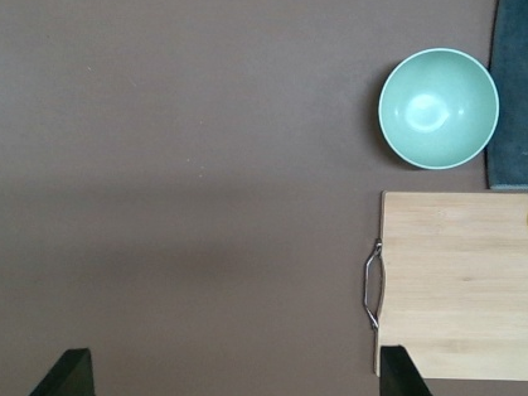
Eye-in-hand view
true width of the green bowl seen at (439, 100) (m) = 0.130
d(the cutting board seen at (478, 294), the green bowl seen at (439, 100)) (m) = 0.244
